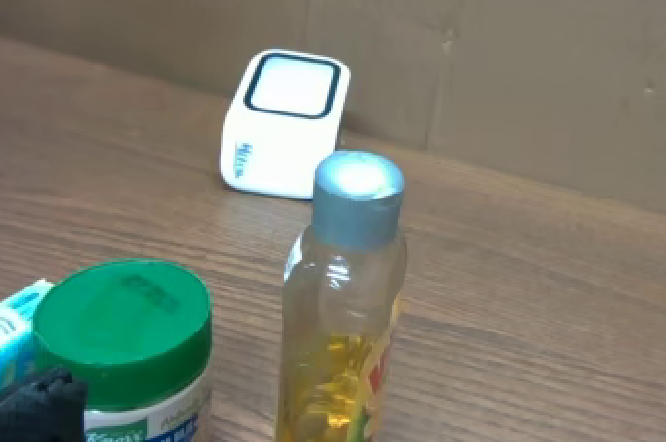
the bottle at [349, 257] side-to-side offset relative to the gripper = 2.4cm to the left.
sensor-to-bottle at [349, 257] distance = 21.7cm.
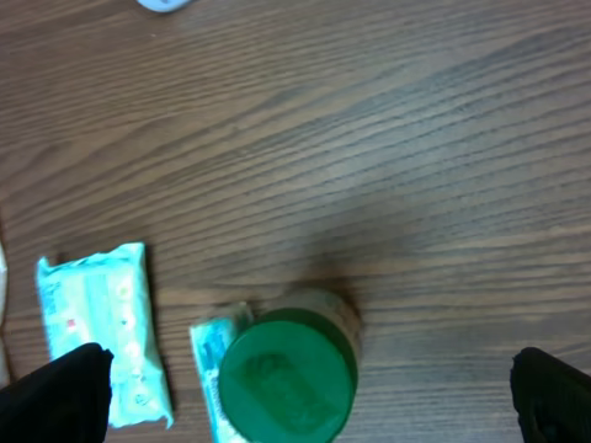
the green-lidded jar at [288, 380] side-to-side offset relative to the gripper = 1.6cm to the left.
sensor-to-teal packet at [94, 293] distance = 26.3cm.
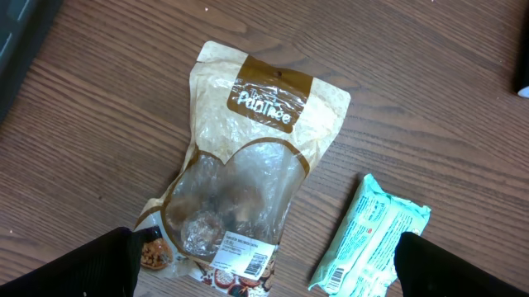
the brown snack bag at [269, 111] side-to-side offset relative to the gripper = 0.4cm to the right.
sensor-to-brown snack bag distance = 25.2cm.
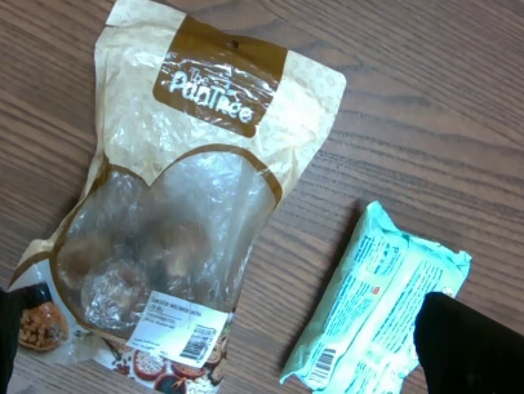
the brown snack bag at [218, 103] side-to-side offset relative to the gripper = 0.4cm to the right.
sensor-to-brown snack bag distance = 25.2cm.
